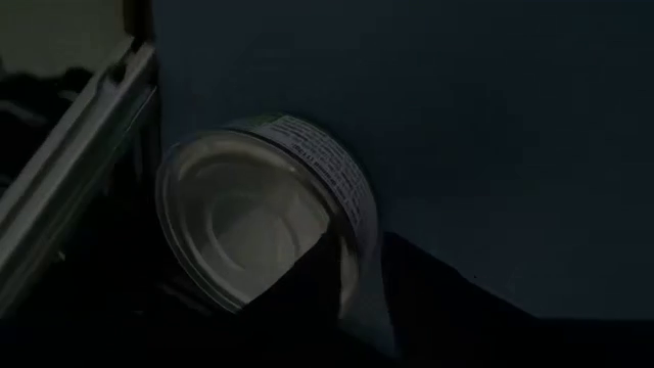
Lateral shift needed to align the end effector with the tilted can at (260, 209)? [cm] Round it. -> It's 3 cm left.
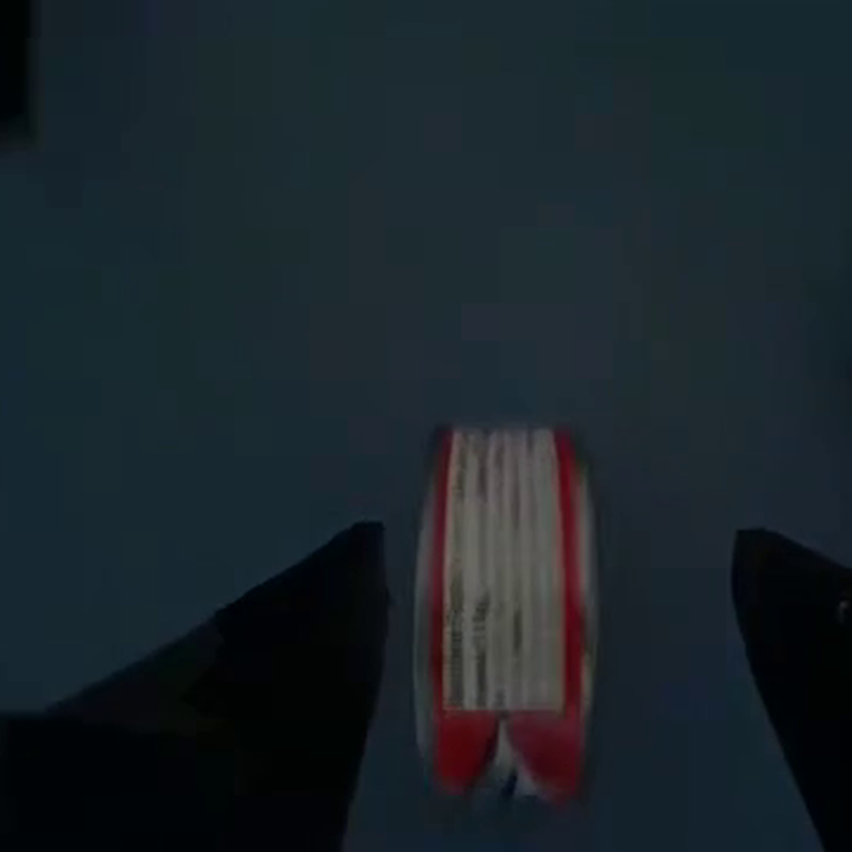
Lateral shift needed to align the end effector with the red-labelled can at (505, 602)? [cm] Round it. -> It's 1 cm left.
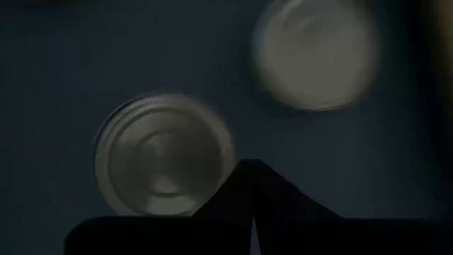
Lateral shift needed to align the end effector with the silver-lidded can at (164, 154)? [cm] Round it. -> It's 5 cm left.
